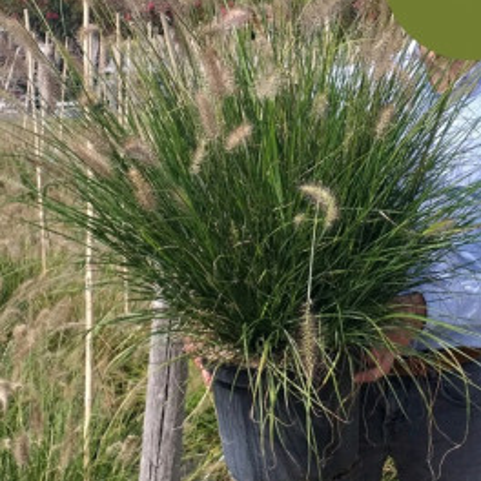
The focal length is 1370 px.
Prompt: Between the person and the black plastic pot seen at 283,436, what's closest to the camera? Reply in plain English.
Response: The black plastic pot is closest.

